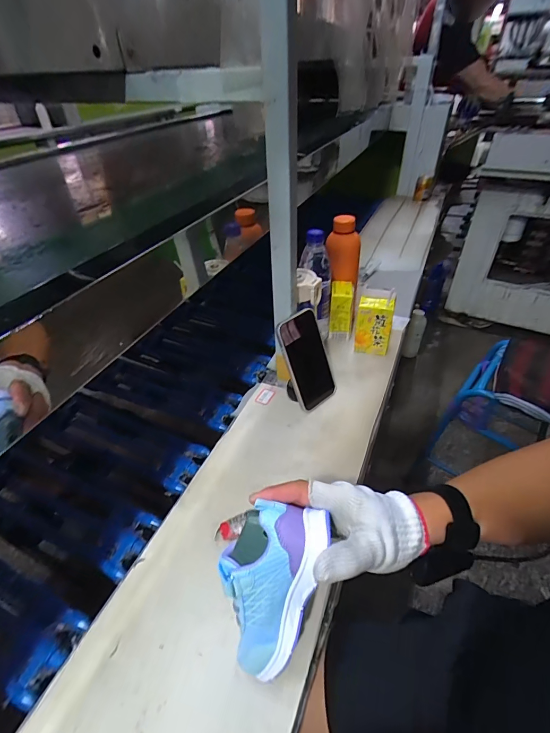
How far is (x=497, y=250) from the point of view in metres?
1.763

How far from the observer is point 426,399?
1.498 m

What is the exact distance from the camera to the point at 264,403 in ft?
2.062

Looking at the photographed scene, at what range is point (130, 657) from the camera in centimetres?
36.8

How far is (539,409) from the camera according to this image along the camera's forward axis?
89.4 centimetres

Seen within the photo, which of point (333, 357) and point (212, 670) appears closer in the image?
point (212, 670)

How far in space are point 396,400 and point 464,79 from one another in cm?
158.0

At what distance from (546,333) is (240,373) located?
5.880 ft

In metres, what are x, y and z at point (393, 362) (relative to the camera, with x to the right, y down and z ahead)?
(0.230, -0.008, 0.691)

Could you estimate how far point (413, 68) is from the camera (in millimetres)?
1366

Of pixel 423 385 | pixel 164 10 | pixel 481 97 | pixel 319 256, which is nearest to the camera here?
pixel 164 10

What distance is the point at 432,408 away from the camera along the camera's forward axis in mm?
1465

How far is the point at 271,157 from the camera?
0.430 meters

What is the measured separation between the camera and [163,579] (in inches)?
16.40

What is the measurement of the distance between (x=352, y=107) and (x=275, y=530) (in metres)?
0.851

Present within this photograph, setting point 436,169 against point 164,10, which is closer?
point 164,10

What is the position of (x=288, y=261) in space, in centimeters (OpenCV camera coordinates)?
(1.9, -15.2, 51.6)

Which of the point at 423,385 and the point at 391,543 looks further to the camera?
the point at 423,385

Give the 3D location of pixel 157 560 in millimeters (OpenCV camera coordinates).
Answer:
(-142, 235, 432)

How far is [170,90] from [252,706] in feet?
2.198

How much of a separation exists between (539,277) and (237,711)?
6.938ft

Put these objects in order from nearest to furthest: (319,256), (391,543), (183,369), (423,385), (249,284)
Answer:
(391,543), (319,256), (183,369), (249,284), (423,385)

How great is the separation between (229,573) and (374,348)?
1.638 feet
